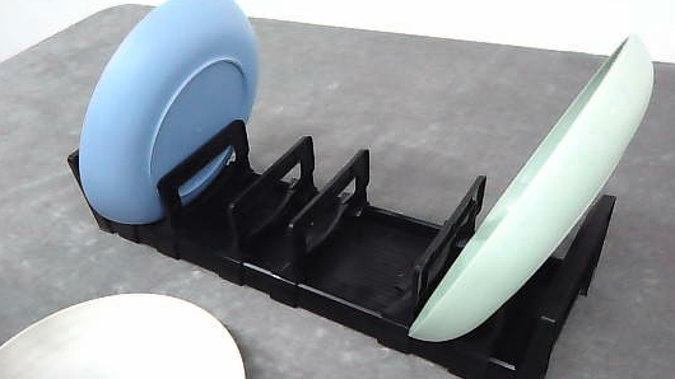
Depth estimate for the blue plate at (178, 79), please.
It's roughly 15.4in from the lens.

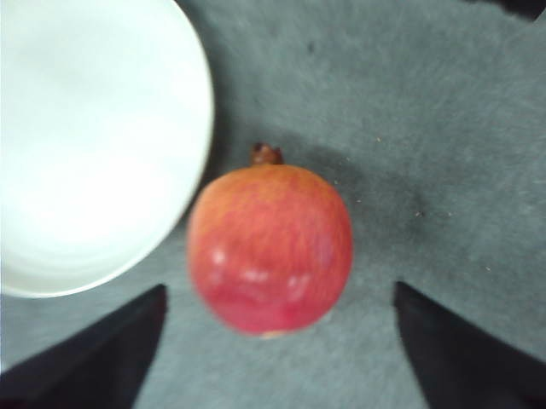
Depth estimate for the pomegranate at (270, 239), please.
It's roughly 5.8in from the lens.

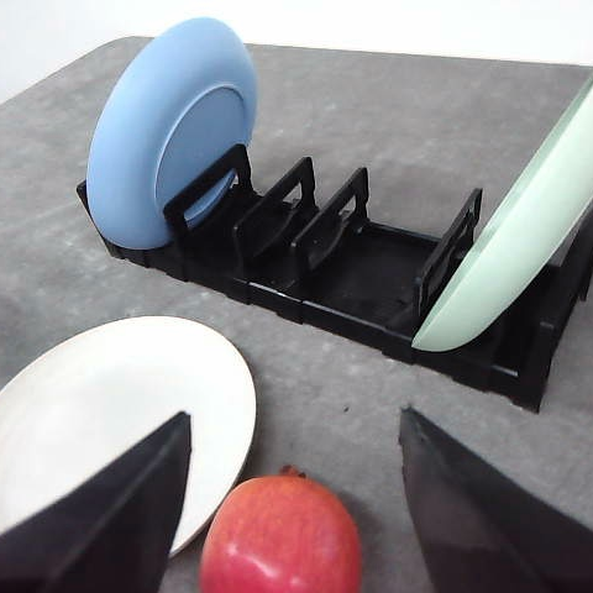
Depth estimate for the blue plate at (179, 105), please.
It's roughly 15.4in from the lens.

